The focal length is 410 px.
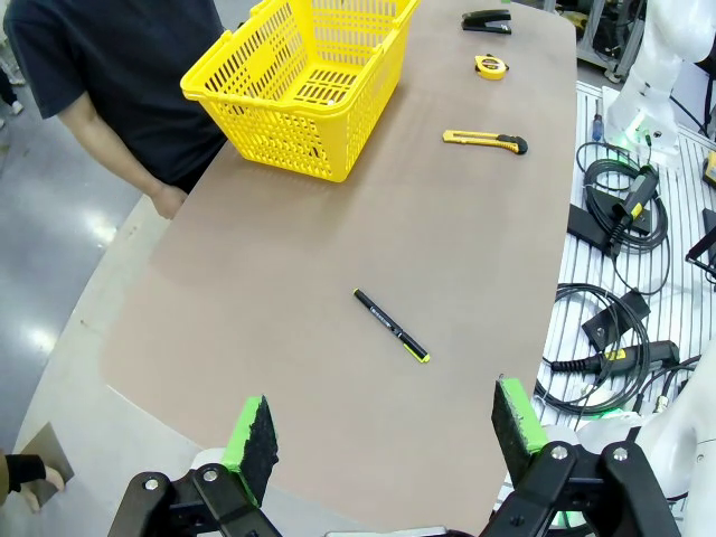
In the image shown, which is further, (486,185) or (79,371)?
(79,371)

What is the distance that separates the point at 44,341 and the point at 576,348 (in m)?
2.131

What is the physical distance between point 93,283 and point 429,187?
1676 millimetres

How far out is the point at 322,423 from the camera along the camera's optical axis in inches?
18.60

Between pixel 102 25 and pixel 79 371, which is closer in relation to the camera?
pixel 102 25

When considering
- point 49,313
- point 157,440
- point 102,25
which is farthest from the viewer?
point 49,313

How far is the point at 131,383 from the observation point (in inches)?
20.04

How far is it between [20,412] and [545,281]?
2.192 m

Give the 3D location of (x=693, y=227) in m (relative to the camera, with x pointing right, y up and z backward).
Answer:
(0.776, 0.102, -0.699)

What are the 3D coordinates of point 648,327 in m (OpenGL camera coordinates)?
(0.548, -0.104, -0.618)

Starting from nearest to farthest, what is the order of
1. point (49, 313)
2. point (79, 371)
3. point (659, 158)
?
point (659, 158) → point (79, 371) → point (49, 313)

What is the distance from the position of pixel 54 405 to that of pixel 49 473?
316 millimetres

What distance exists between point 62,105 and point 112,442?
1296 mm

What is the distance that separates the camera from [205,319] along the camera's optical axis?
542 millimetres

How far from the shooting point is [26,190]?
2013 mm

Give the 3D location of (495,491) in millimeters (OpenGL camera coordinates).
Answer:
(166, -265, -418)

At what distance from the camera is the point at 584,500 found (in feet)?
0.287

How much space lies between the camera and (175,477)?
1229 millimetres

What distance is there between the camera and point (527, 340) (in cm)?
49.5

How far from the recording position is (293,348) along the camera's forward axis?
20.33 inches

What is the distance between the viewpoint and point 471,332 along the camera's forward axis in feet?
1.663

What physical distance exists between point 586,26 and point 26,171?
3742 millimetres
